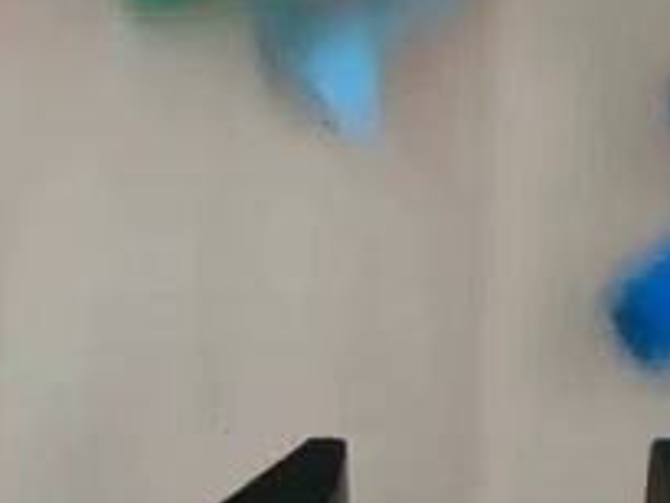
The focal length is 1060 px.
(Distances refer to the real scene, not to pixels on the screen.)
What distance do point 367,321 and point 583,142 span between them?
2.32 inches

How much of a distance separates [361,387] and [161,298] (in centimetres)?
4.2

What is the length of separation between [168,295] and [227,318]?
0.040 feet

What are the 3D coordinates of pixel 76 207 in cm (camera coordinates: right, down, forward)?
(-5.0, -0.9, 21.2)

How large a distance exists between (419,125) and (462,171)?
1.3 cm

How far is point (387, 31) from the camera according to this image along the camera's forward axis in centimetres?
22.0

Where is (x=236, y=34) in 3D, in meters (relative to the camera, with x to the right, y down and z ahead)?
(-0.020, -0.045, 0.225)

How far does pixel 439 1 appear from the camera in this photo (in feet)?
0.74

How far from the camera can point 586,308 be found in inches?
8.12

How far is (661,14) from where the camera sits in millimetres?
227

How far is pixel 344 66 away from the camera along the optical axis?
0.21m

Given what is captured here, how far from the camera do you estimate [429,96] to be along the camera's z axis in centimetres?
22.0

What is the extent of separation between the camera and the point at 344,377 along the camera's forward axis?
20.2 centimetres

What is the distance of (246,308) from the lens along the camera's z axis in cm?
20.6

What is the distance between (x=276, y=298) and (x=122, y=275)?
0.099ft

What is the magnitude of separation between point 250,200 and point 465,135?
4.6cm

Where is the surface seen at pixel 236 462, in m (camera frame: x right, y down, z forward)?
(-0.018, 0.039, 0.197)

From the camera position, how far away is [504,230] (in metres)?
0.21
